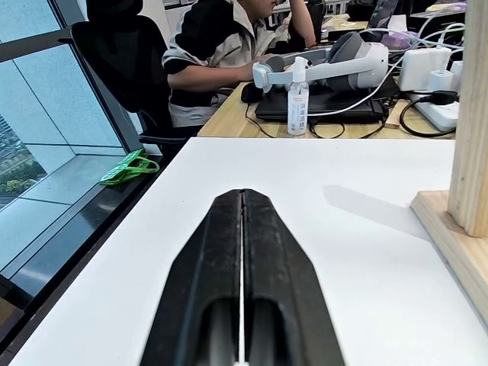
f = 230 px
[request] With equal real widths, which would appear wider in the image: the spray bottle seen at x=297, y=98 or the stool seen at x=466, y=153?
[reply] the stool
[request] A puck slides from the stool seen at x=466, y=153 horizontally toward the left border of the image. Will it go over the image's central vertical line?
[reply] yes
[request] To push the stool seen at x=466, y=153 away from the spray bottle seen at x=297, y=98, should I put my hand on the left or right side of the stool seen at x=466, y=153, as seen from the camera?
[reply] left
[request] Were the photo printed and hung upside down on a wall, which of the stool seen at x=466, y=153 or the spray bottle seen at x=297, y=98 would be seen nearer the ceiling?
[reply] the stool
